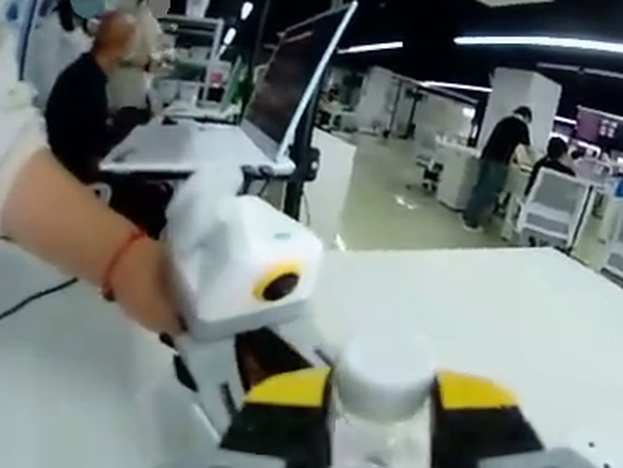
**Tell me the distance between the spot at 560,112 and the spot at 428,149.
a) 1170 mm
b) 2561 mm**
b) 2561 mm

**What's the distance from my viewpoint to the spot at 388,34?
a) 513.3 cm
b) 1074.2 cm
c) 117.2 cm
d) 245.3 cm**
a) 513.3 cm

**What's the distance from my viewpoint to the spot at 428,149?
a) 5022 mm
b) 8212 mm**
a) 5022 mm

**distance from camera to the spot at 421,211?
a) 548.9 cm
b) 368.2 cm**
b) 368.2 cm

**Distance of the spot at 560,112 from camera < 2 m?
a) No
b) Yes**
a) No

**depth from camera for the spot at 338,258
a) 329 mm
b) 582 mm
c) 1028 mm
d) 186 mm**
b) 582 mm

